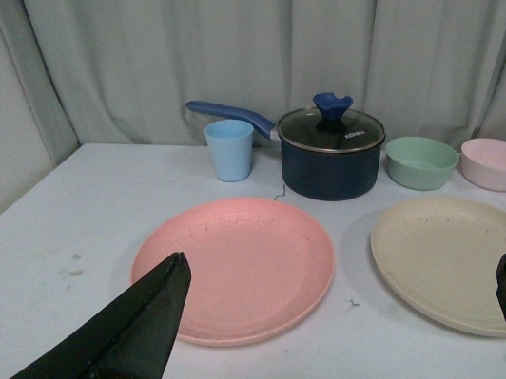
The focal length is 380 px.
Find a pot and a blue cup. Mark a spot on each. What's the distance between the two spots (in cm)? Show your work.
Pot: at (337, 128), depth: about 58.1 cm
Blue cup: at (229, 137), depth: about 63.5 cm
Gap in the image plane: about 17.4 cm
Depth gap = 63.5 - 58.1 = 5.4 cm
Total distance = sqrt(gap in the image plane^2 + depth gap^2) = sqrt(17.4^2 + 5.4^2) = 18.2 cm
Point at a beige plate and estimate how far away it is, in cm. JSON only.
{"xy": [438, 246], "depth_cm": 48.7}
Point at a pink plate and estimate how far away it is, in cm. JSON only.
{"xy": [259, 254], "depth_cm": 47.1}
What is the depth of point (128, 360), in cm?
7.3
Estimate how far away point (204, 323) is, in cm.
38.0
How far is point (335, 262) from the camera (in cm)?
43.1
